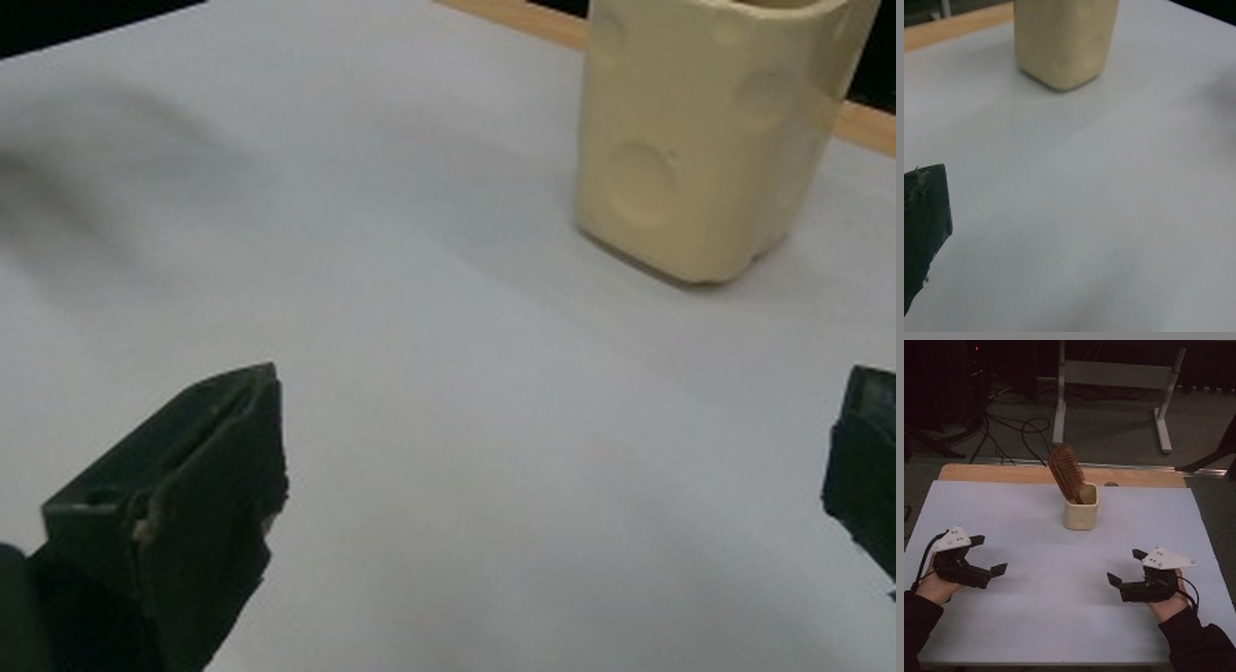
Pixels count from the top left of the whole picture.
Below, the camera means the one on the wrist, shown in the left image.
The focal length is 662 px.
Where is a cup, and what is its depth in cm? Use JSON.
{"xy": [715, 128], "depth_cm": 21.9}
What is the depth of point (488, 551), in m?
0.19
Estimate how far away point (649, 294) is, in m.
0.27
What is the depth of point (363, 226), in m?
0.31
